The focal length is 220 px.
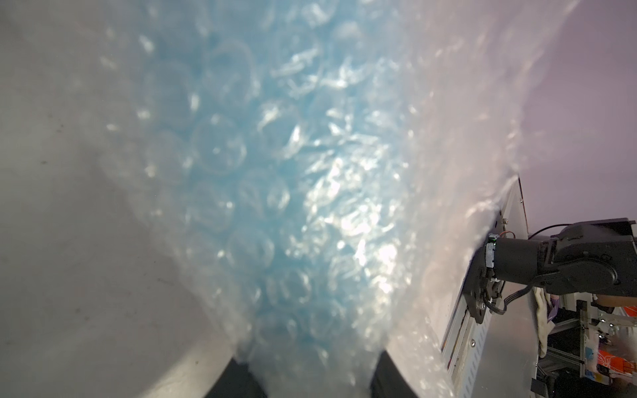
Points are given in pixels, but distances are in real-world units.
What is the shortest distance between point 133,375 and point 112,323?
0.022 m

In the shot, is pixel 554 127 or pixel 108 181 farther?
pixel 554 127

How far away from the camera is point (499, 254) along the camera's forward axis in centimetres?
34.2

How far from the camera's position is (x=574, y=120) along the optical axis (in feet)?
1.463

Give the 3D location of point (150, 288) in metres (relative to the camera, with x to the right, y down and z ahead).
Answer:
(-0.068, 0.036, 0.092)

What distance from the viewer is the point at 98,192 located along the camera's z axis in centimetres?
8.3

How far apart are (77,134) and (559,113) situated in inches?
27.64

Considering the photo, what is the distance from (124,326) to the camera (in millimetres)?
87

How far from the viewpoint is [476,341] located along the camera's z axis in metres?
0.335

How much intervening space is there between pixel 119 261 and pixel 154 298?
0.065 feet

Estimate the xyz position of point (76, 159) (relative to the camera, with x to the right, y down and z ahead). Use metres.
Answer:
(-0.085, -0.012, 0.079)

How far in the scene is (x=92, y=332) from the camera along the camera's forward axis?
8.1 cm

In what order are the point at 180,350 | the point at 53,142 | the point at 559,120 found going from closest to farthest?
1. the point at 53,142
2. the point at 180,350
3. the point at 559,120

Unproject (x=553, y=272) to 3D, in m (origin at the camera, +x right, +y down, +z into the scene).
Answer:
(0.313, 0.094, 0.292)

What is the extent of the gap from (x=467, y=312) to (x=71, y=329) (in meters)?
0.412

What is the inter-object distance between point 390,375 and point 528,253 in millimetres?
380

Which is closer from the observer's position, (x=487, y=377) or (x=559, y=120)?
(x=487, y=377)

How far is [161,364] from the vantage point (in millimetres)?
94

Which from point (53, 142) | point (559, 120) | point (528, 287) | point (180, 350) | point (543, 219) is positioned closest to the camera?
point (53, 142)

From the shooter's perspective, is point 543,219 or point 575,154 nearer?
point 575,154

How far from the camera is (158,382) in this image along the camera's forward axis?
0.093m

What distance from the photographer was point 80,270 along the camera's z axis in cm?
7.9
